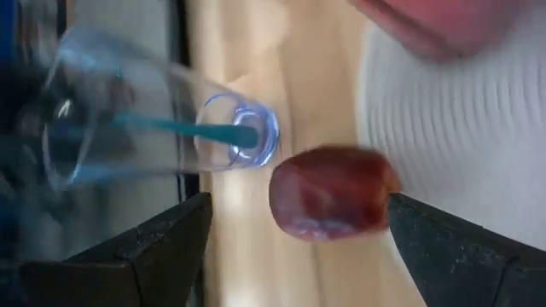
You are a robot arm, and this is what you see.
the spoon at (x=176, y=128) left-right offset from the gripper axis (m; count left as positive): 0.07
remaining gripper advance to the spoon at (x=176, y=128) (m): 0.06
